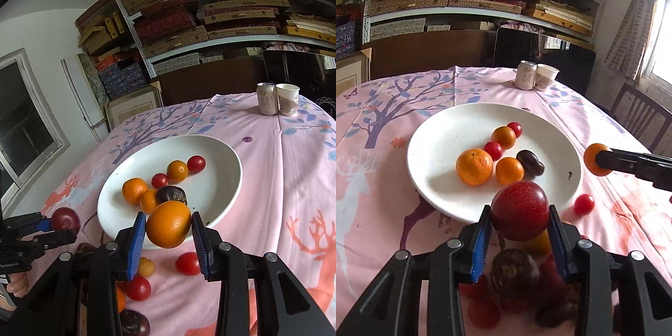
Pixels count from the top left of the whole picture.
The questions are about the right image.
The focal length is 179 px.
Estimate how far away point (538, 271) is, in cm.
12.9
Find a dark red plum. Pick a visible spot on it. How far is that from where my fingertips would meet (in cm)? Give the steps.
Where the fingertips would meet: at (518, 212), depth ~ 13.1 cm
Dark red plum: at (520, 210), depth ~ 10.0 cm
Ahead = object depth - fingertip depth = 10.0 - 13.1 = -3.1 cm
Right of the fingertips ~ 0.1 cm
Down from the fingertips ~ -0.9 cm
Distance = sqrt(ahead**2 + right**2 + down**2) = sqrt((-3.1)**2 + 0.1**2 + (-0.9)**2) = 3.2 cm
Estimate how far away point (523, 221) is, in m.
0.10
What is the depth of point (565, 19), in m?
1.06
